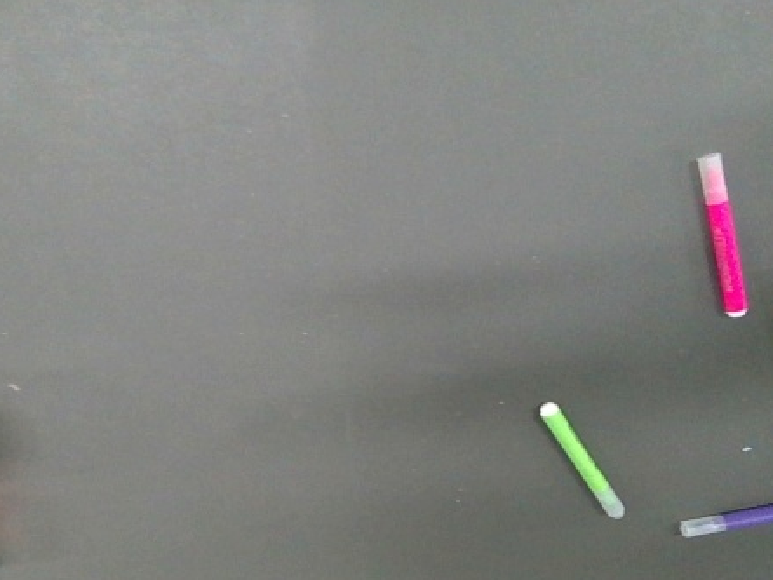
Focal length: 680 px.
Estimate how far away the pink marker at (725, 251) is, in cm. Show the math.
Actual size ~ 13.1 cm
Edge pixels: (709, 154), (737, 315)
Size in pixels = sqrt((737 - 709)**2 + (315 - 154)**2) = 163 px
Distance from the camera = focal length * actual size / size in pixels = 680 * 13.1 / 163 = 54.7 cm
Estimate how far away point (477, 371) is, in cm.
55.5
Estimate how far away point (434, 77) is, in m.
0.47
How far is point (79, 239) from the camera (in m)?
0.50
